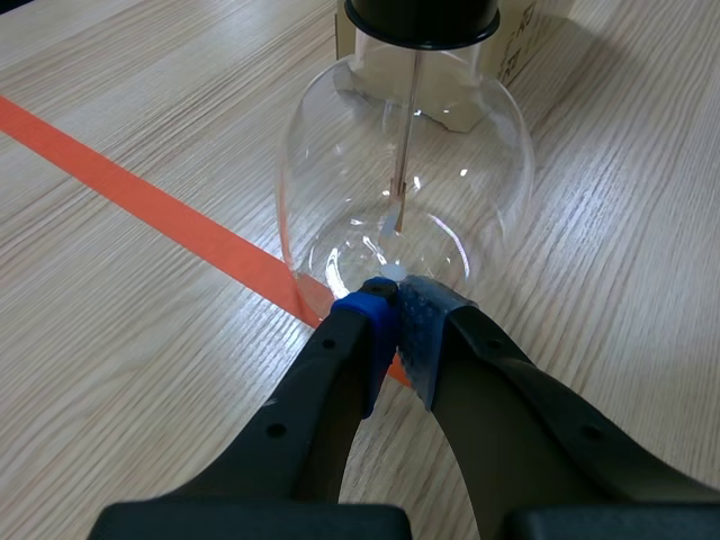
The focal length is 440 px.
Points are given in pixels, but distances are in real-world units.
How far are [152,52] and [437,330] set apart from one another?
303 millimetres

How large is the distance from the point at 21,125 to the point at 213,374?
20.8 centimetres

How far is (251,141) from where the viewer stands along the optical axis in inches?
9.99

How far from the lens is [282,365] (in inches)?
7.09

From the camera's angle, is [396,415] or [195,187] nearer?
[396,415]

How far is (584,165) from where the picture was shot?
0.248 metres

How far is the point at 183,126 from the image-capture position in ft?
0.853

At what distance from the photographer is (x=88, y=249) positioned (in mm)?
210

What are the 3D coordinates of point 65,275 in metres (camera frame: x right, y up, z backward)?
(-0.137, 0.002, -0.202)

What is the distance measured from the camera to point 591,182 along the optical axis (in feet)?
0.791

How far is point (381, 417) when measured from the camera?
0.555 ft

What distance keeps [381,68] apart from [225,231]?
12.8 centimetres

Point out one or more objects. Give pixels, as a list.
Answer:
- thin rod (407,135)
- flask (405,169)

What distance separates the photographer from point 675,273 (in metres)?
0.208

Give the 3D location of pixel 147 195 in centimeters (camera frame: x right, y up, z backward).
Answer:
(-11.3, 4.4, -22.9)

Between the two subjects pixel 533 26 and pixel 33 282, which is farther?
pixel 533 26

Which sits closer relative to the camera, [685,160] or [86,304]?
[86,304]

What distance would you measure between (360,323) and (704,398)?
0.154 meters
